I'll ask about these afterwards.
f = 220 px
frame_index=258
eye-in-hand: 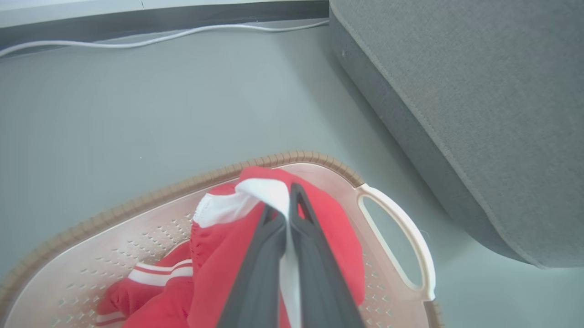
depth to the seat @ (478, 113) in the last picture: 268mm
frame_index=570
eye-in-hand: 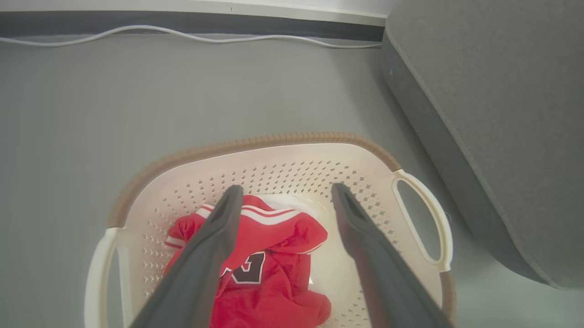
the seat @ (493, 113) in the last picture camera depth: 311mm
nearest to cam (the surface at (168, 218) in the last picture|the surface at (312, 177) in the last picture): the surface at (168, 218) in the last picture
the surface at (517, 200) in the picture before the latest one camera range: 263mm
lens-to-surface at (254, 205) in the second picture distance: 290mm
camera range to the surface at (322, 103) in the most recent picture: 519mm
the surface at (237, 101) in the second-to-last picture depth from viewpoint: 426mm
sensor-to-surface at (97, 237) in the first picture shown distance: 172mm
